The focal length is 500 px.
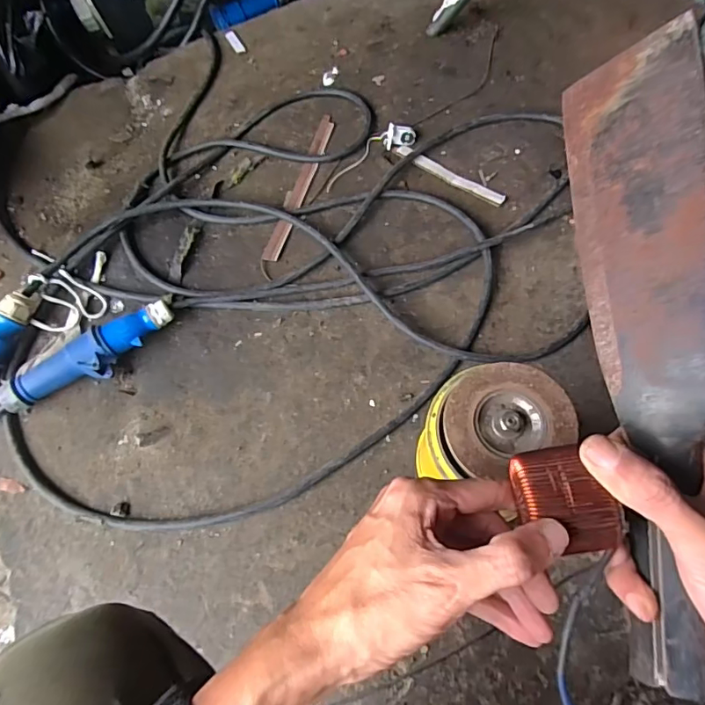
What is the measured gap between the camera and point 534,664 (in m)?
0.573

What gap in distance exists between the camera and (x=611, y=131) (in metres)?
0.335

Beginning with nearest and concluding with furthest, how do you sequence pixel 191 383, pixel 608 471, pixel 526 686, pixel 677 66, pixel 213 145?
1. pixel 608 471
2. pixel 677 66
3. pixel 526 686
4. pixel 191 383
5. pixel 213 145

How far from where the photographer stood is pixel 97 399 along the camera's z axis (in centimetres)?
68.8

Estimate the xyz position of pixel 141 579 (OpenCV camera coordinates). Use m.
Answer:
(-0.251, 0.271, 0.597)

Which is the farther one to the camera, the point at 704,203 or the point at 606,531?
the point at 704,203

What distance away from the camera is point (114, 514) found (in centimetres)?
61.9

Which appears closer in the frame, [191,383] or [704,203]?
[704,203]

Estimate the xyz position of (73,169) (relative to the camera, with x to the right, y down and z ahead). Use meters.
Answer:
(-0.475, -0.312, 0.852)

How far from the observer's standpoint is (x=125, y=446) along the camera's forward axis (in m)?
0.657

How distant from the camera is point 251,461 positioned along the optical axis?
634mm

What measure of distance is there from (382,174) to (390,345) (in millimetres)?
292

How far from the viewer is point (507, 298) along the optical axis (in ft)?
2.262

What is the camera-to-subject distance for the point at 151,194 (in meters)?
0.800

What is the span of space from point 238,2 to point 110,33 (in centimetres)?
27.2

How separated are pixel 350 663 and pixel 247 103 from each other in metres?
0.895

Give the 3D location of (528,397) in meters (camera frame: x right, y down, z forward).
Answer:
(0.125, 0.032, 0.354)

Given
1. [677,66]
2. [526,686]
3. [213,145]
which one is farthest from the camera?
[213,145]

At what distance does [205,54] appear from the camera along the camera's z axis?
36.87 inches

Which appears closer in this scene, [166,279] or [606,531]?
[606,531]

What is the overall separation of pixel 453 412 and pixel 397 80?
0.725 m

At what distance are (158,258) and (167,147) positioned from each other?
0.744 feet

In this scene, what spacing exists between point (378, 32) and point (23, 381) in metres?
0.836
